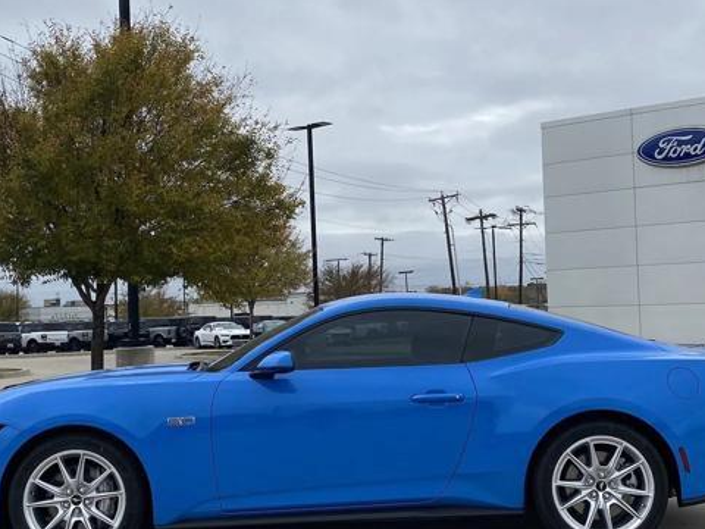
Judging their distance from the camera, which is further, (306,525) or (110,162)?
(110,162)

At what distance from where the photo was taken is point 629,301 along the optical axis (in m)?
27.9

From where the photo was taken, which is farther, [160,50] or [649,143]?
[649,143]

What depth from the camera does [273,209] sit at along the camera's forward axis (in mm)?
12483

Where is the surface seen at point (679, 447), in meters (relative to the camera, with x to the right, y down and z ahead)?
(1.81, 1.01, 5.28)

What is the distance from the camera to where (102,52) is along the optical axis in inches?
429

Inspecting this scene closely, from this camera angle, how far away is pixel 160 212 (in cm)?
1072

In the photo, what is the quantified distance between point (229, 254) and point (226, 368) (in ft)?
20.9

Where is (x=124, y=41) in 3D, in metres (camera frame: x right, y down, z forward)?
(-2.69, -2.62, 10.96)

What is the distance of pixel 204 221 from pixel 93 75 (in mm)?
2107

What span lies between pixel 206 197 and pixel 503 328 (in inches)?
242

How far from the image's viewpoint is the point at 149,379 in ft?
17.5

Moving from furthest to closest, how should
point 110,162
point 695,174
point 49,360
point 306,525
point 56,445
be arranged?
1. point 49,360
2. point 695,174
3. point 110,162
4. point 306,525
5. point 56,445

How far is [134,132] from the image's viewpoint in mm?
10945

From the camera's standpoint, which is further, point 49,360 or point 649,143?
point 49,360

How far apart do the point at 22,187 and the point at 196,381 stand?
6.07 metres

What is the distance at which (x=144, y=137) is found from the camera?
11.1 metres

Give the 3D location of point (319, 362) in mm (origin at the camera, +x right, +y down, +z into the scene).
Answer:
(-188, 554, 5324)

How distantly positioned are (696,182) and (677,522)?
22.3 meters

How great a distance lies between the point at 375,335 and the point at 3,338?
46228mm

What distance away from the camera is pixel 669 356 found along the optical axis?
5435mm

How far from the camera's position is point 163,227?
11.0 metres

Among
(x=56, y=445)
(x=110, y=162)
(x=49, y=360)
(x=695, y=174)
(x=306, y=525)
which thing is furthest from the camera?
(x=49, y=360)
